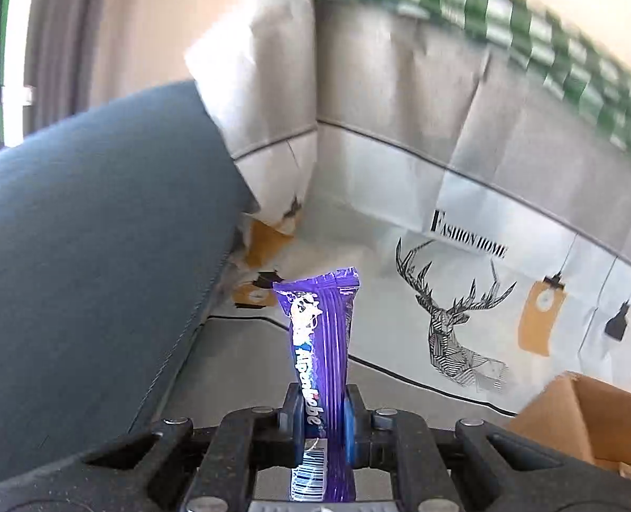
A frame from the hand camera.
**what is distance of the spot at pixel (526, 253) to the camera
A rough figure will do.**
The camera is 50 cm from the spot at pixel (526, 253).

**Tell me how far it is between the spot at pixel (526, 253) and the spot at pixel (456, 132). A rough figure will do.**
My estimate is 20 cm.

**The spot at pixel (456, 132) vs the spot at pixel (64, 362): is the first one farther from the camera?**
yes

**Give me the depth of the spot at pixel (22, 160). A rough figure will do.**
The depth is 19 cm.

